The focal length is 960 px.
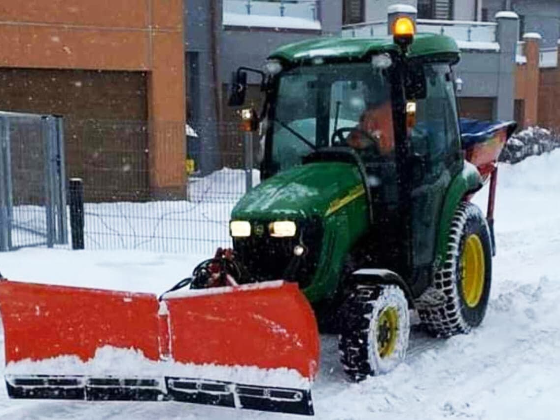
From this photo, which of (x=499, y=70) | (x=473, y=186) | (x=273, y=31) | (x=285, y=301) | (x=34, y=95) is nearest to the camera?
(x=285, y=301)

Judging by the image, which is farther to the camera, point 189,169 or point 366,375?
point 189,169

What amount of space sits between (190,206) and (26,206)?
258 centimetres

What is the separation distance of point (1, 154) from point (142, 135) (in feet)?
16.0

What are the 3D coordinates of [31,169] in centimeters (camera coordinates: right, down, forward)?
(-310, -51, 1196)

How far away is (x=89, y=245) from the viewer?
1216 centimetres

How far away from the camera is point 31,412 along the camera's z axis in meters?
5.75

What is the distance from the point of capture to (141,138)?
54.1 feet

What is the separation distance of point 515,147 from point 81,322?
1644 cm

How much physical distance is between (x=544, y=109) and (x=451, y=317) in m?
23.7

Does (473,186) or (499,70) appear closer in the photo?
(473,186)

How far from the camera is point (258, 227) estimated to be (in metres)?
6.02

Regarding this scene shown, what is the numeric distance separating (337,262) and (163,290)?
11.0 ft

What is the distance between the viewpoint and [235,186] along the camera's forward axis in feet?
42.9

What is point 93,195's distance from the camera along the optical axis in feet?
51.1

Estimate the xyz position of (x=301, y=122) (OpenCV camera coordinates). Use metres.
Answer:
(0.16, -0.63, 6.90)

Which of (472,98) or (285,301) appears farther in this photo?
(472,98)

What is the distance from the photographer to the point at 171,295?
5422 mm

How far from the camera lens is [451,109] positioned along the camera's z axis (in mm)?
7299

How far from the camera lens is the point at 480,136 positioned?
880 cm

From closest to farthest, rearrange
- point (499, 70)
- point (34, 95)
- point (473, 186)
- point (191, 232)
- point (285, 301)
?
point (285, 301), point (473, 186), point (191, 232), point (34, 95), point (499, 70)

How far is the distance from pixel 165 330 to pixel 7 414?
3.87 feet

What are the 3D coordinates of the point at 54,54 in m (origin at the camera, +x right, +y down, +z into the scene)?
(-3.76, -2.59, 15.97)
